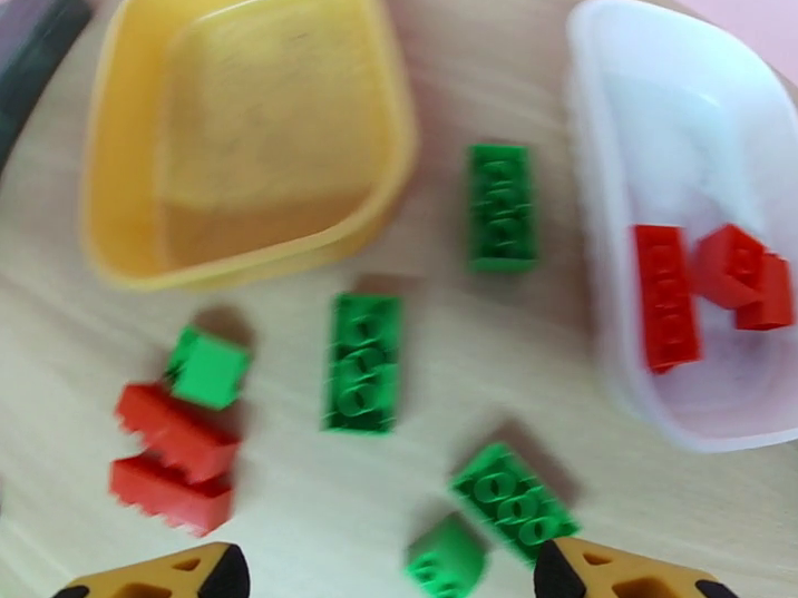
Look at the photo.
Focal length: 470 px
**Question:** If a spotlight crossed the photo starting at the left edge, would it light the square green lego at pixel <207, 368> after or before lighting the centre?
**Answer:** Before

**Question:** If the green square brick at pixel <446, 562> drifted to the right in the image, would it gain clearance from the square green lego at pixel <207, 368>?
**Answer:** Yes

